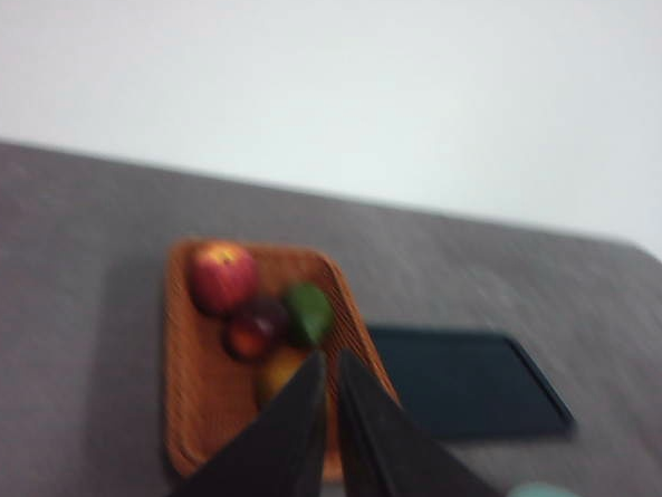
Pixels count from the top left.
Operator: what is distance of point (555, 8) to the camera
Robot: 81.5 centimetres.
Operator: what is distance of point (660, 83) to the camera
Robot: 94.3 centimetres.
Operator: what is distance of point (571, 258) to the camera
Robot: 100.9 centimetres.
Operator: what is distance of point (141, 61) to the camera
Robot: 71.6 centimetres.
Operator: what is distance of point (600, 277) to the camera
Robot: 97.3 centimetres.
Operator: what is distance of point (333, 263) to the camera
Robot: 61.0 centimetres.
